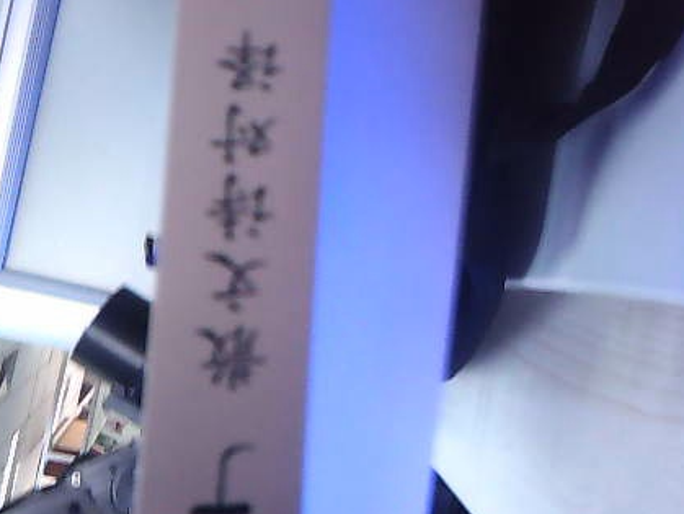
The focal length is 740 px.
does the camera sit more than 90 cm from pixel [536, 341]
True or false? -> False.
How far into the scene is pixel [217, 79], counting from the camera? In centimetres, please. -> The depth is 7.4 cm.
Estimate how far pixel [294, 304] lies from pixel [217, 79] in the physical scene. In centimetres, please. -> Approximately 2.4 cm.
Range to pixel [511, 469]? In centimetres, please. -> Pixel [511, 469] sits about 42.9 cm away.
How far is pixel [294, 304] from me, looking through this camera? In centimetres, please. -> Maybe 7.5 cm.
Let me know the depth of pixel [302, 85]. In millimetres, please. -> Its depth is about 76 mm.
